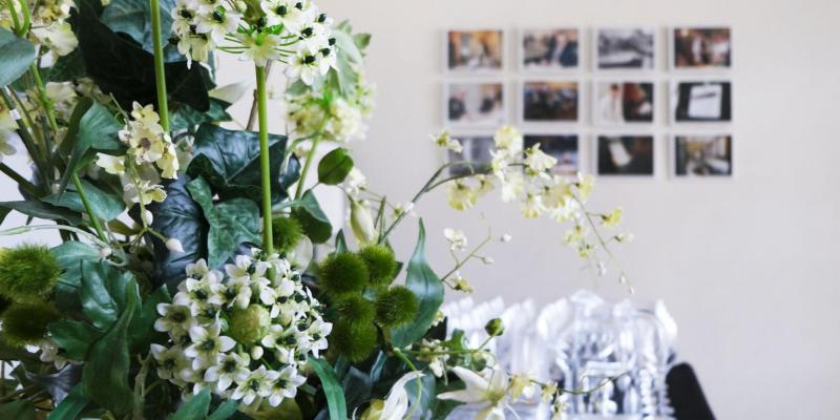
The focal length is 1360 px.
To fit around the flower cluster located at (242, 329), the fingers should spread 11.1 cm.
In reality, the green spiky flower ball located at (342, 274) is 2.7 cm wide.
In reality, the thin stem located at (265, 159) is 0.5 cm wide.
